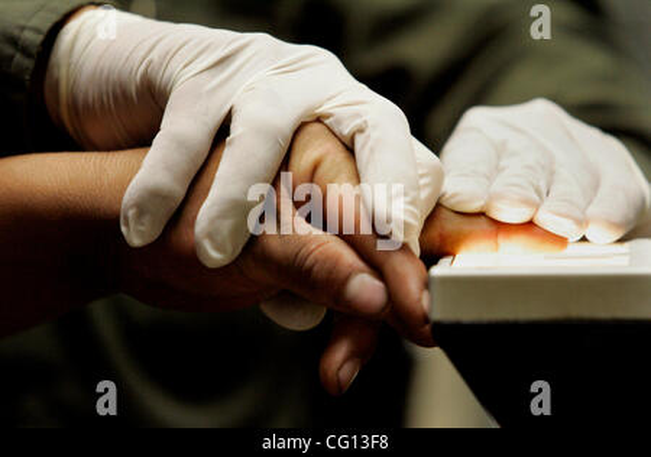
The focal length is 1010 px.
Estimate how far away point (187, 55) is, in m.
0.418
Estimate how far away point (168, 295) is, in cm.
44.6
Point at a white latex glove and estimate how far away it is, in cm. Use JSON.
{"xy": [194, 109], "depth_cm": 39.9}
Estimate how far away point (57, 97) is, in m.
0.470
